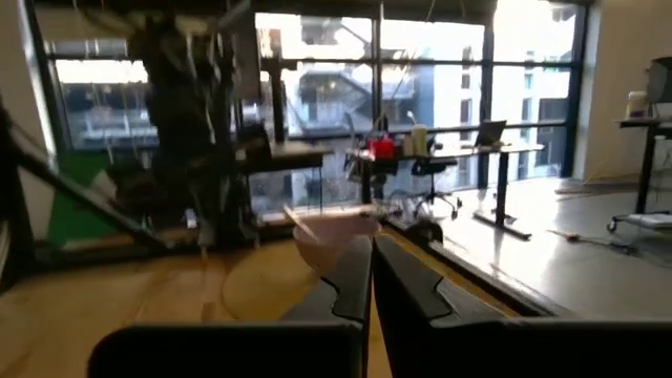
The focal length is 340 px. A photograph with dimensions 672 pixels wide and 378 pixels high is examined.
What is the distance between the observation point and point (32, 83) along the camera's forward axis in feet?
8.668

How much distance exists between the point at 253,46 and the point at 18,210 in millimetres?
773

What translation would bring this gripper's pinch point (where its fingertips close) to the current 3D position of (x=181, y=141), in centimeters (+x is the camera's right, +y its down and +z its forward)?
(-20.4, -7.7, 29.9)

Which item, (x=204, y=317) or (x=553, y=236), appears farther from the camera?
(x=553, y=236)

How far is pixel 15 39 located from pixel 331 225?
3336 millimetres

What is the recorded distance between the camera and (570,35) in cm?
429.0

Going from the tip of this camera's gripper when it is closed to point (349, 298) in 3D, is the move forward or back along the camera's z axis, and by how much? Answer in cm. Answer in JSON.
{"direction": "back", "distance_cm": 4.3}

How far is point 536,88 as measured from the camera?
4308mm

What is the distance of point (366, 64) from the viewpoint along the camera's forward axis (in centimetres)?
353.5

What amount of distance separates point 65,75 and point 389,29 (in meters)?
2.997

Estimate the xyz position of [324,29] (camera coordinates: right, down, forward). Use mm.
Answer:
(-171, -1574, 3340)

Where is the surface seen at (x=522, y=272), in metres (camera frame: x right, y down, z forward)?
(1.213, 0.553, 2.291)

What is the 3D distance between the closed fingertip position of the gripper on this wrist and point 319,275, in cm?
48.7

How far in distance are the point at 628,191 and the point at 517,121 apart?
159.0cm

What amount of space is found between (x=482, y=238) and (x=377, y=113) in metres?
1.663

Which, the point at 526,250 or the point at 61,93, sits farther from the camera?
the point at 61,93

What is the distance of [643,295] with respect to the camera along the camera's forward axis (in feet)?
6.400

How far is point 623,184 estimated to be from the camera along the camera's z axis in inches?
178.04

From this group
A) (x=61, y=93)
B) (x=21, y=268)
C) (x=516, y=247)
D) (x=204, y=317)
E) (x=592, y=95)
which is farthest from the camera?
(x=592, y=95)

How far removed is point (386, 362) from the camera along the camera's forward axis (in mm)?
370

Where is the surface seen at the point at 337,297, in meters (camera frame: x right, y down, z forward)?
(-0.001, 0.021, 0.066)

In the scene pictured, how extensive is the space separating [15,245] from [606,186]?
558.0cm

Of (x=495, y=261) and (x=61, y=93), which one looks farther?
(x=61, y=93)

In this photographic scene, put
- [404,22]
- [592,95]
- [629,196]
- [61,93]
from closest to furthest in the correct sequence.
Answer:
[61,93]
[404,22]
[629,196]
[592,95]

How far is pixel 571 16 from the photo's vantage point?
13.902 ft

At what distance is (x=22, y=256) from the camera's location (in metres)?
0.598

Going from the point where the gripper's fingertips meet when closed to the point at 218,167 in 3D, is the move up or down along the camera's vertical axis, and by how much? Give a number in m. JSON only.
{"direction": "up", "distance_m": 0.048}
